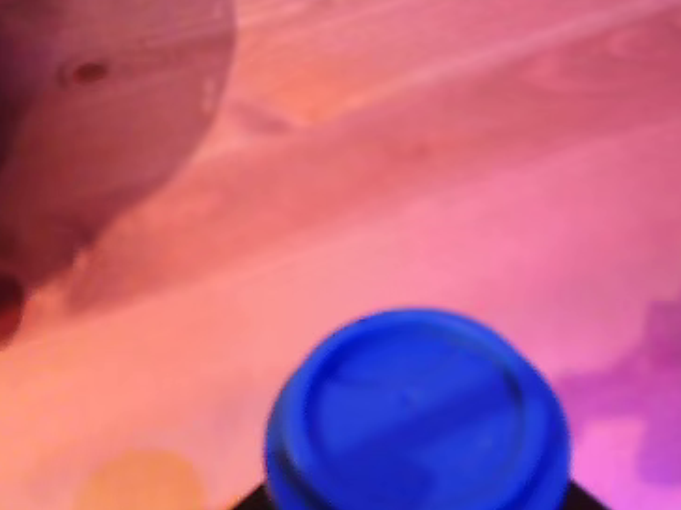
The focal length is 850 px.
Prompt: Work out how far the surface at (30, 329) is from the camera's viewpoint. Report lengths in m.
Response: 0.300 metres.

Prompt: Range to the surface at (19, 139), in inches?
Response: 12.9 inches.

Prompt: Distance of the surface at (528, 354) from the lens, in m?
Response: 0.294 metres.

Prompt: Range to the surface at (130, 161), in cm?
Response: 32.5 centimetres.

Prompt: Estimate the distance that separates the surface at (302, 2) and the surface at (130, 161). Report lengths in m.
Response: 0.097 metres.

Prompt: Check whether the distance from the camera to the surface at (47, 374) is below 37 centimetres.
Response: Yes.

